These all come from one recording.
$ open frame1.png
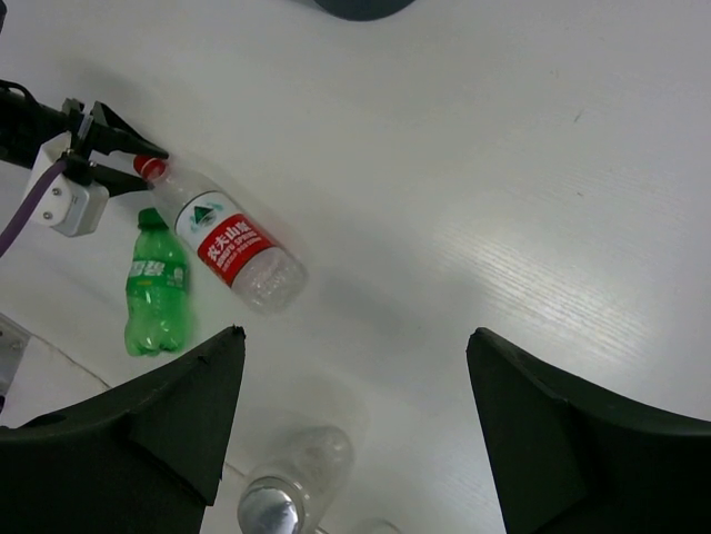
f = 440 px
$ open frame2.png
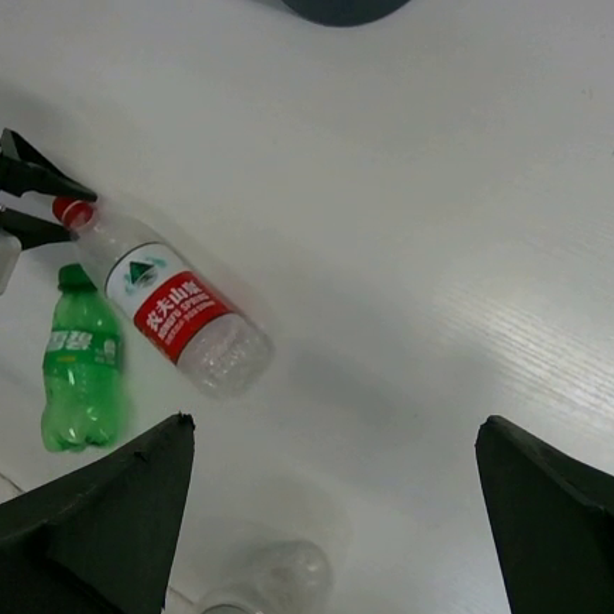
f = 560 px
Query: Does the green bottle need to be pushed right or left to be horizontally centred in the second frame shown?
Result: right
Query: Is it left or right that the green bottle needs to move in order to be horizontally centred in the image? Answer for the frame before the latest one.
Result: right
